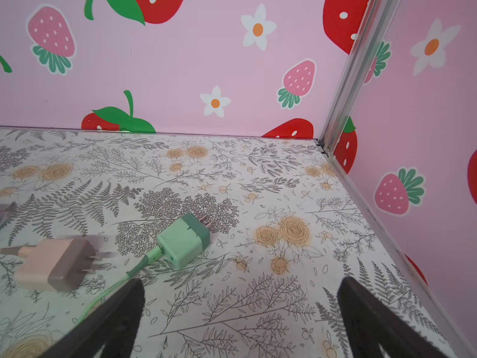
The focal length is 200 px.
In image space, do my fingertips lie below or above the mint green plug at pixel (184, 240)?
below
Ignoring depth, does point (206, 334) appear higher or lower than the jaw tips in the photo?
lower
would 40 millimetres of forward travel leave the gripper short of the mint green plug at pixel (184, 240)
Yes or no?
yes
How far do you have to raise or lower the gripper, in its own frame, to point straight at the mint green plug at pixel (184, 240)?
down 70 millimetres
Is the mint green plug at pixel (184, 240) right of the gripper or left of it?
left
